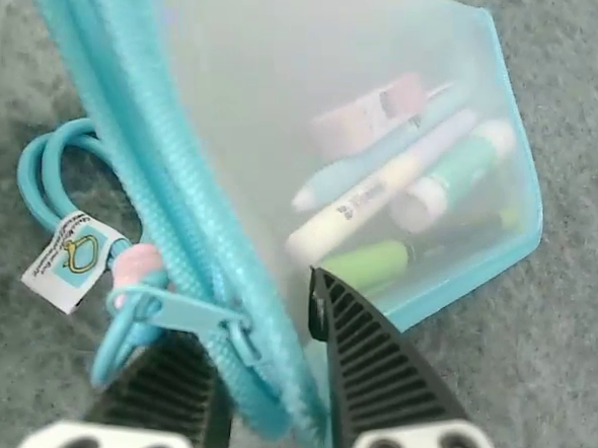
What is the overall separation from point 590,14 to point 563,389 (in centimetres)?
23.8

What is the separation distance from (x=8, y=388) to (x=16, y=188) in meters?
0.072

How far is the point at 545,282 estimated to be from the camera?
0.224 m

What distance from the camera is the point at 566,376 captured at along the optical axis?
8.50 inches

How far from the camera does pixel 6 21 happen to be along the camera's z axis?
0.187 m

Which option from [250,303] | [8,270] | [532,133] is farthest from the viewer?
[532,133]

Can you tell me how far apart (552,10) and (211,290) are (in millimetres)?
290

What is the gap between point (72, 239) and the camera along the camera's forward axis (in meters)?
0.176

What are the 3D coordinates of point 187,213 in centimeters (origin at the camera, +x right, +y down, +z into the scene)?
(-2.7, -0.3, 11.1)

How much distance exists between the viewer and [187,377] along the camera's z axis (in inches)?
3.77

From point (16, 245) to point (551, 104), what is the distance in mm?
272

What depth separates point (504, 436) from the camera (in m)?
0.202

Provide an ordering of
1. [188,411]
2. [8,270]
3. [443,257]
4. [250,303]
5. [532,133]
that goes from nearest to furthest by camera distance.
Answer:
[188,411] → [250,303] → [8,270] → [443,257] → [532,133]

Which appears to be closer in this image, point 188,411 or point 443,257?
point 188,411

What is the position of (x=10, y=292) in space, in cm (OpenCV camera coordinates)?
(-10.3, 2.4, 16.8)

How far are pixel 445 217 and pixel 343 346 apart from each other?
0.130 m

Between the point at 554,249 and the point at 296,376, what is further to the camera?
the point at 554,249

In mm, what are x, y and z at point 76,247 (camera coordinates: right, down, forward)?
(-83, 9, 176)

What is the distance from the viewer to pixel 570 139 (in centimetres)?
25.3

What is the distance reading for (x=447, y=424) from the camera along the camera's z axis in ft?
0.257

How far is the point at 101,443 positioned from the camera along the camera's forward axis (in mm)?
73

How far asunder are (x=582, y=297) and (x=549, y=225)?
1.55 inches
